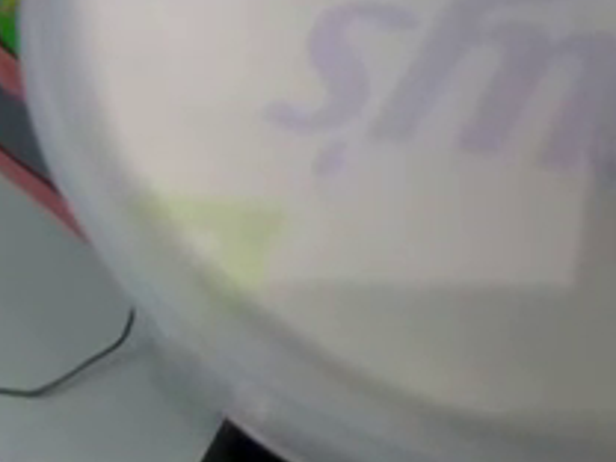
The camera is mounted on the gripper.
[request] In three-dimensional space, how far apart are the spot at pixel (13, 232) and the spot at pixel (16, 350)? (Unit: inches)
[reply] 7.0
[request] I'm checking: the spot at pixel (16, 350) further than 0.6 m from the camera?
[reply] Yep.
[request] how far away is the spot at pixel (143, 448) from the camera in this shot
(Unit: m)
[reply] 1.291
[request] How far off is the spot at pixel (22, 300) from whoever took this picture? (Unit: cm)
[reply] 143.8
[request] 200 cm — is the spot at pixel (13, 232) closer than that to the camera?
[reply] Yep.
